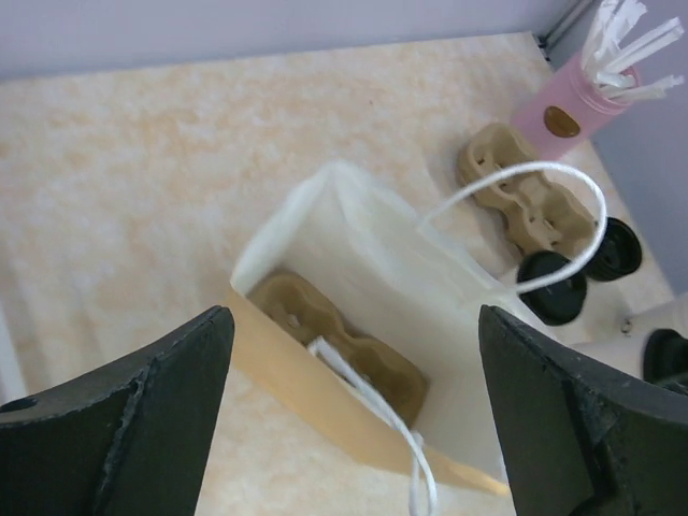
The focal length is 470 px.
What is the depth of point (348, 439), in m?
0.440
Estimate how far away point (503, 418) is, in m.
0.123
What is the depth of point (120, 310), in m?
0.491
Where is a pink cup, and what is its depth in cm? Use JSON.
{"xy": [567, 112], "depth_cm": 65.0}
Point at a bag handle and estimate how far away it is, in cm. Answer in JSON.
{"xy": [488, 182], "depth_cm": 55.5}
